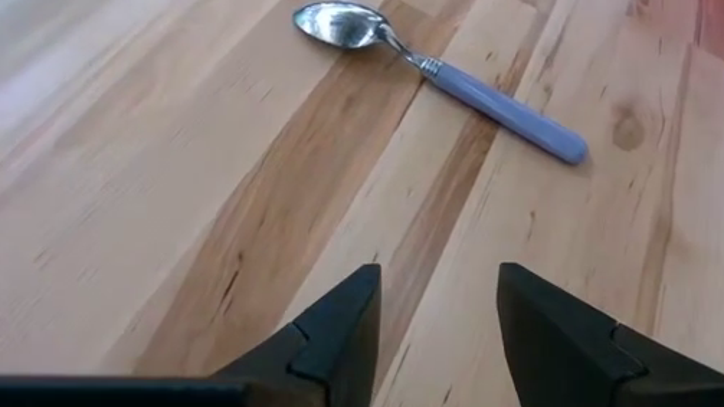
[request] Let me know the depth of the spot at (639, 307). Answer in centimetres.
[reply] 19.4
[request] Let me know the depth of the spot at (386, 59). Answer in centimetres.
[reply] 23.7
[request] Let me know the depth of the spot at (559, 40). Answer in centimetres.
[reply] 26.4
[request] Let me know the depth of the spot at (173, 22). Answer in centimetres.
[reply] 22.8
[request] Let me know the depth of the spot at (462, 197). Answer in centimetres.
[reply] 20.7
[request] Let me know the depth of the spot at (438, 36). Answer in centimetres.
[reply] 25.1
